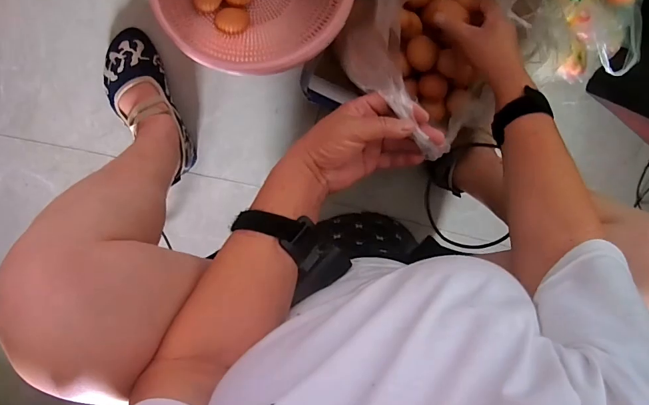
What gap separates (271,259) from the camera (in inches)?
13.26

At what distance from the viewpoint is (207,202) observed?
0.667 meters

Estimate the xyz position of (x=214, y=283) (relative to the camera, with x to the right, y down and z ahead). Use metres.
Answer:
(-0.087, 0.063, 0.313)

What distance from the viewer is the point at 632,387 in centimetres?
14.4

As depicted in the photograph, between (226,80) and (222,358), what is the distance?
1.520 feet

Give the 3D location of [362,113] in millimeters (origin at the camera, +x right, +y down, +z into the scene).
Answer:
(37, -88, 397)

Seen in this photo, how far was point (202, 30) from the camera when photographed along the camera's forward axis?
1.678 ft

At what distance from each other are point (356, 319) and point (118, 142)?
55.5 centimetres

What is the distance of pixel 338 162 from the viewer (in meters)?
0.384

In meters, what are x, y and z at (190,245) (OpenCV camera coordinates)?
(-0.227, 0.070, 0.670)

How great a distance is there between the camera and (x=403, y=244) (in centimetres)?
69.5

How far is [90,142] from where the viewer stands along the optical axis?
601 mm

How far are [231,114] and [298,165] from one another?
30.0 centimetres

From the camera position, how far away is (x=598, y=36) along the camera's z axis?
547 mm

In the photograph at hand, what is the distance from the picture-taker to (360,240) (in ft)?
2.205
